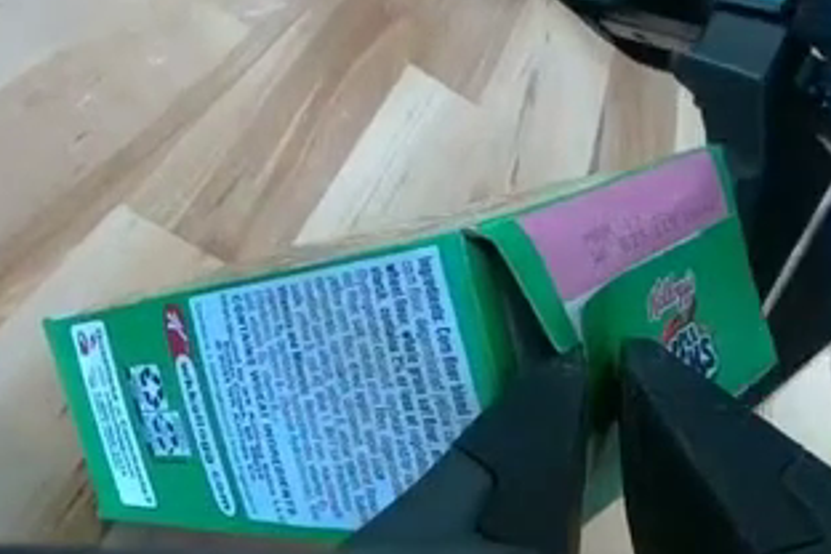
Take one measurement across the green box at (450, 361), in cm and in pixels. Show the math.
True span ~ 12.6 cm
Edge pixels: (87, 457), (752, 283)
Span in the image = sqrt((752 - 87)**2 + (457 - 283)**2) = 687 px
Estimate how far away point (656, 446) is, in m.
0.083
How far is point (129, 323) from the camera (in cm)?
14.6
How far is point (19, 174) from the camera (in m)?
0.219
